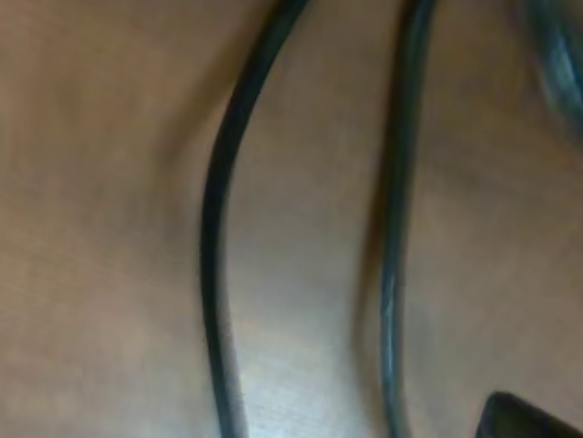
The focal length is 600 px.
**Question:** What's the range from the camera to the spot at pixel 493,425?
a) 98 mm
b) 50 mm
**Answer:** a

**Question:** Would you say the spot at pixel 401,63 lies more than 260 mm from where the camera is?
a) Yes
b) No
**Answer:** b

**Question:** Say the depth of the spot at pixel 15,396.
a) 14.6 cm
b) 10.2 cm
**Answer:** a

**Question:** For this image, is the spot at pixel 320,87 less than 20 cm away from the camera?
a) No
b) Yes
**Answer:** b

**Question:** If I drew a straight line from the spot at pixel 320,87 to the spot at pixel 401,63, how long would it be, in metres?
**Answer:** 0.021 m

